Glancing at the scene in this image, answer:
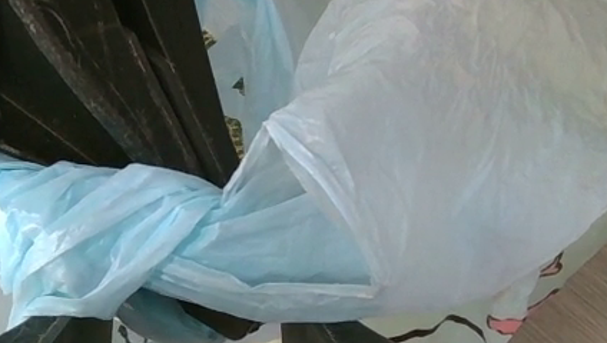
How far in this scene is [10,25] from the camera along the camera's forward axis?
11.5 centimetres

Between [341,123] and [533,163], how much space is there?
68 millimetres

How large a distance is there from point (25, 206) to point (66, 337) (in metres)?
0.024

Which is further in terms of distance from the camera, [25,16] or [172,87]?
[172,87]

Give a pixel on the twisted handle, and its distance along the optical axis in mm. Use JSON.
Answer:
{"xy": [68, 232], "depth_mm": 100}

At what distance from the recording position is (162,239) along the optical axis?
0.106 metres

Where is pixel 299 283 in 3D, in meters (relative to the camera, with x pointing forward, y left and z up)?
(0.111, 0.001, -0.020)

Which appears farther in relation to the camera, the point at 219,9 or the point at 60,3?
the point at 219,9

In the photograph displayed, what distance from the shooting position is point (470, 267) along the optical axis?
0.129 metres

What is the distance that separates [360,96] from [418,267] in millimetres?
34

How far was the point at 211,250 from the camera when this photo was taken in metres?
0.109

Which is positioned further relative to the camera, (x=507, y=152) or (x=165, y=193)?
(x=507, y=152)

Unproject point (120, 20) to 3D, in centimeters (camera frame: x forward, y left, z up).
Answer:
(11.5, 3.5, 2.9)

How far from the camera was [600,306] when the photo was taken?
1.064 feet

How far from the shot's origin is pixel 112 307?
0.103 metres

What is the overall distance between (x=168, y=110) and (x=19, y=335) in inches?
1.95

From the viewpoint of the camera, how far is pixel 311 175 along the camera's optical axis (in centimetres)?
10.8

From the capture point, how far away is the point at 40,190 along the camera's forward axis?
0.343 ft
